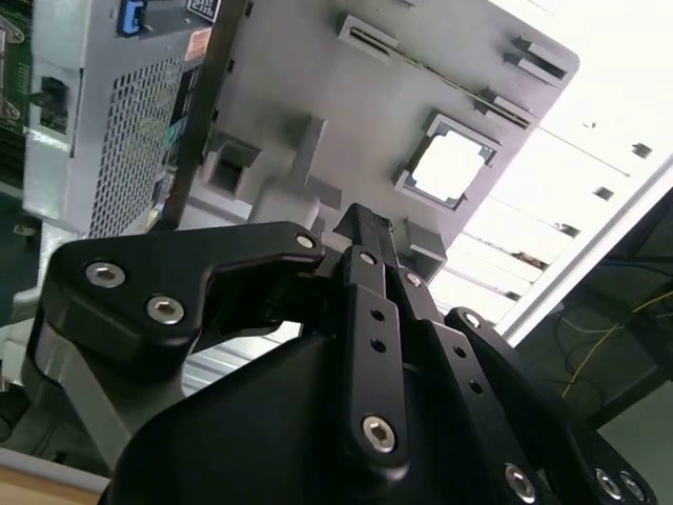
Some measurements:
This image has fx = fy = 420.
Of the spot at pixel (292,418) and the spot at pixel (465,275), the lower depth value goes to the spot at pixel (292,418).
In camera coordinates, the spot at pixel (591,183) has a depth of 336 mm.
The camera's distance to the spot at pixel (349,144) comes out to 320 mm.
